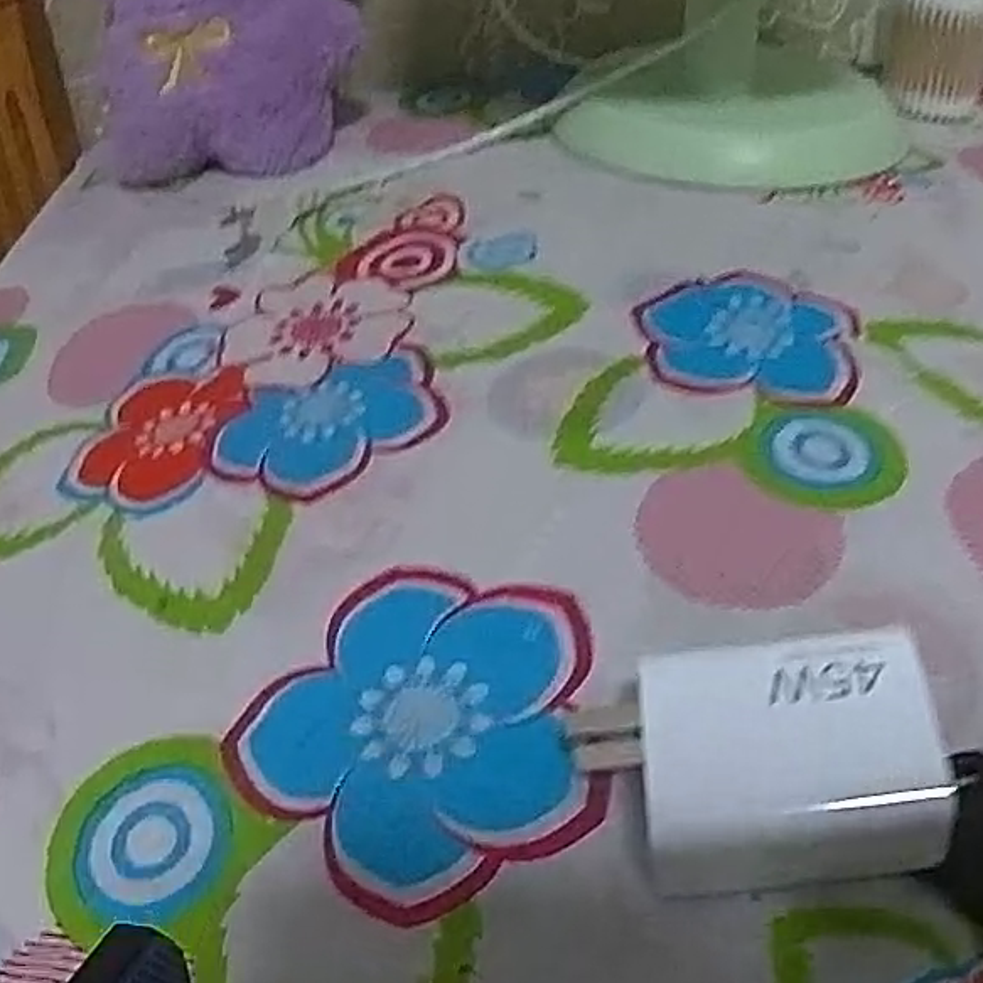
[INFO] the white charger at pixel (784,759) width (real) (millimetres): 56
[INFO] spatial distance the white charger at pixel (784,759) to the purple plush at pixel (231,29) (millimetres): 408
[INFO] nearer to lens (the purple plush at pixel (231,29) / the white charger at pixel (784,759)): white charger
